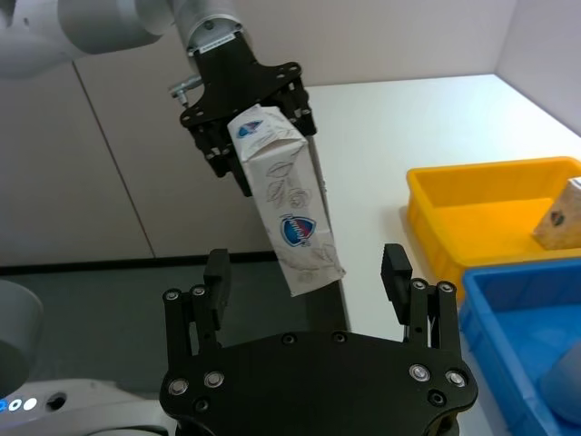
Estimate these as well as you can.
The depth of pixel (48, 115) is 37.5 inches.
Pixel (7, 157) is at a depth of 40.7 inches.
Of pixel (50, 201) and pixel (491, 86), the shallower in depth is pixel (491, 86).
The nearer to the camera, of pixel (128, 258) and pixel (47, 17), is pixel (47, 17).
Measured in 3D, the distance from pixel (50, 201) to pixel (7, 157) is 6.9 inches.
